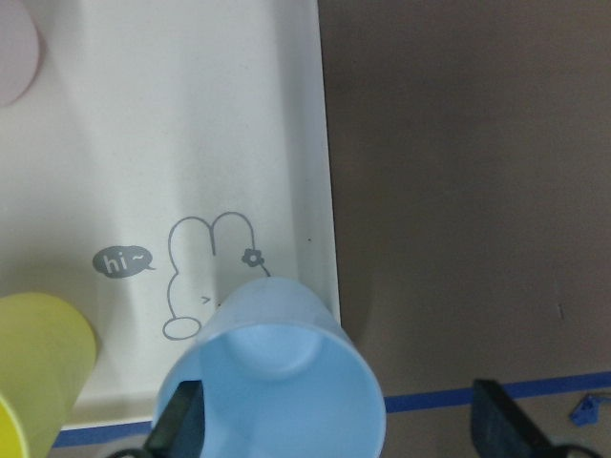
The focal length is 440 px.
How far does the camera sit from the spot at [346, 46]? 7.9 in
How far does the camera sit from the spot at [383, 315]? 8.9 in
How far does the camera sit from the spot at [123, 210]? 8.1 in
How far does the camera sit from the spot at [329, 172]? 8.3 in
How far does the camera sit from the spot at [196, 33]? 7.6 in
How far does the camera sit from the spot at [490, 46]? 8.1 in
